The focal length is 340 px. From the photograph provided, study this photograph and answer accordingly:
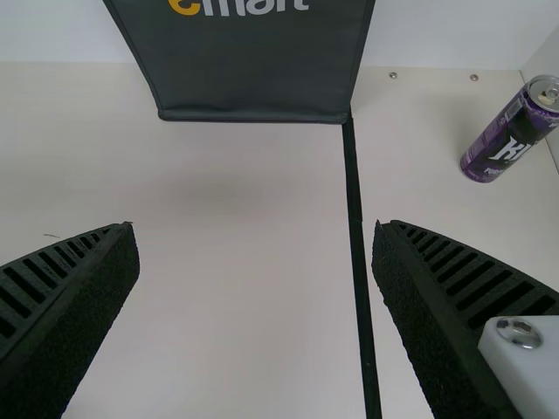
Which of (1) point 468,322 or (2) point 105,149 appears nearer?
(1) point 468,322

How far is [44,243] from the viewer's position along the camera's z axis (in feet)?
1.487

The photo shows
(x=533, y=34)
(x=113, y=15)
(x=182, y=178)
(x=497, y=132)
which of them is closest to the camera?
(x=113, y=15)

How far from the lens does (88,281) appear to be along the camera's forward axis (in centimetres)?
8.4

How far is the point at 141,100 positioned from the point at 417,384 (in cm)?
56.1

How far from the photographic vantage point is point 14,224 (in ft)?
1.517

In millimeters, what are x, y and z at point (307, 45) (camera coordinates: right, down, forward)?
(34, -201, 420)

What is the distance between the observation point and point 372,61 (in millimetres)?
590

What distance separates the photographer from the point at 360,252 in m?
0.451

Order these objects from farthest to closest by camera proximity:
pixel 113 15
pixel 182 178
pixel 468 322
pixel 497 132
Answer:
pixel 182 178, pixel 497 132, pixel 113 15, pixel 468 322

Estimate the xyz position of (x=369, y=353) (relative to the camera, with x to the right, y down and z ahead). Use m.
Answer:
(0.105, 0.169, 0.398)

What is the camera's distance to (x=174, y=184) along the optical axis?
0.492m

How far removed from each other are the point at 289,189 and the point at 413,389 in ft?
0.949

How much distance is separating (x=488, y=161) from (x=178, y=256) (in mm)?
428

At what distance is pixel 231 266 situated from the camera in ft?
1.449

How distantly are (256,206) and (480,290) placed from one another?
0.409 meters

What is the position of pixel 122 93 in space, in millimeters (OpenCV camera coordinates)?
(-260, -190, 562)

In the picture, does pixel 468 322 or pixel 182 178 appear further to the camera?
pixel 182 178

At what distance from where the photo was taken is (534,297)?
7.3cm

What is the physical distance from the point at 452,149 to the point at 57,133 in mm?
610

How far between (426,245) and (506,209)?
0.473m

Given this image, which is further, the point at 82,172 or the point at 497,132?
the point at 82,172

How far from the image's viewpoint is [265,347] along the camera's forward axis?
40.1cm
